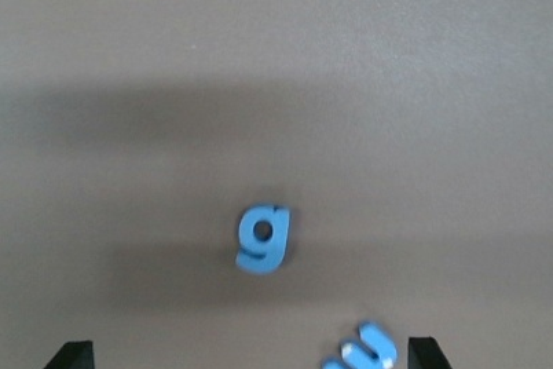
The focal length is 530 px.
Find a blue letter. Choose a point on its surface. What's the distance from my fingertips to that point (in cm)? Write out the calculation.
Where the fingertips would meet: at (251, 350), depth: about 16.4 cm
Blue letter: at (260, 256), depth: about 26.2 cm
Ahead = object depth - fingertip depth = 26.2 - 16.4 = 9.8 cm
Right of the fingertips: about -0.2 cm
Down from the fingertips: about -1.0 cm
Distance = sqrt(ahead^2 + right^2 + down^2) = sqrt(9.8^2 + (-0.2)^2 + (-1.0)^2) = 9.9 cm
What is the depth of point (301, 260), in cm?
26.6
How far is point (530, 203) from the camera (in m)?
0.259
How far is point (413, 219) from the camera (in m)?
0.262
